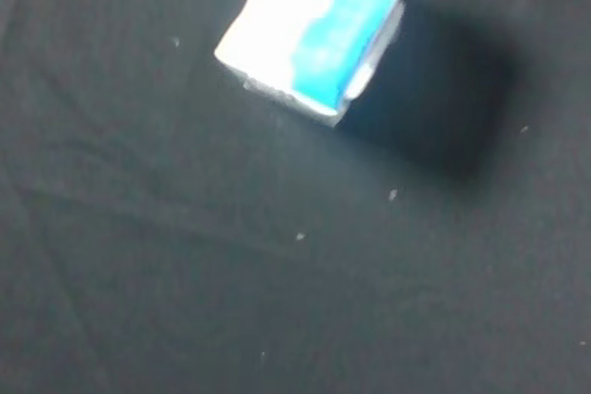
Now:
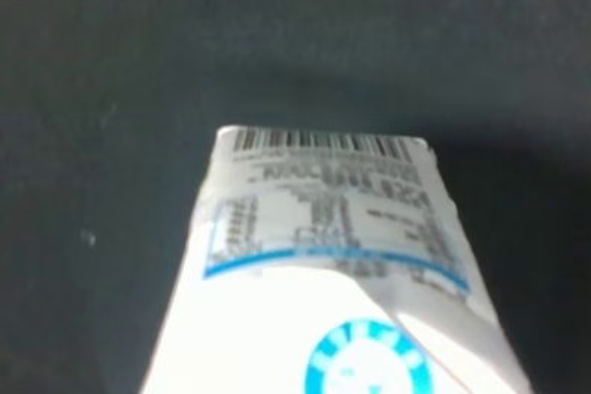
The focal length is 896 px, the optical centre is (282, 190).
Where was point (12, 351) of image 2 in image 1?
[108, 112]
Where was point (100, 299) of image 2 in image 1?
[176, 81]
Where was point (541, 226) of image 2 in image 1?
[479, 64]
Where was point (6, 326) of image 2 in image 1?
[108, 93]
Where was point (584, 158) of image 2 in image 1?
[510, 21]
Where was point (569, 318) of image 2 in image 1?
[493, 133]
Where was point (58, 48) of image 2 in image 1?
out of view
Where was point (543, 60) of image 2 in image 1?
out of view
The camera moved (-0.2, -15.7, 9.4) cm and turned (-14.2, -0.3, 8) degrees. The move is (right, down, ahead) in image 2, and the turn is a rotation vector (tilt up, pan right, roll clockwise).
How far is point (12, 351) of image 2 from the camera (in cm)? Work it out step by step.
Same point in image 1: (108, 112)
Lens distortion: small
Corrected for the turn = (108, 112) rotated by (14.2, 0.3, -8) degrees = (78, -94)
Disparity in y = -94 − 351 = -445 px
Pixels from centre = -94 − 190 = -284 px
Depth = (focal length × move down − pixels from centre × move ahead) / disparity = (896 × (-15.7) − (-284) × 9.4) / (-445) = (-14067.2 − (-2669.6)) / (-445) = -11397.6 / (-445) = 25.6 cm
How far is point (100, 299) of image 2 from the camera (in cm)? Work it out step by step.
Same point in image 1: (176, 81)
Lens distortion: small
Corrected for the turn = (176, 81) rotated by (14.2, 0.3, -8) degrees = (143, -138)
Disparity in y = -138 − 299 = -437 px
Pixels from centre = -138 − 190 = -328 px
Depth = (focal length × move down − pixels from centre × move ahead) / disparity = (896 × (-15.7) − (-328) × 9.4) / (-437) = (-14067.2 − (-3083.2)) / (-437) = -10984 / (-437) = 25.1 cm
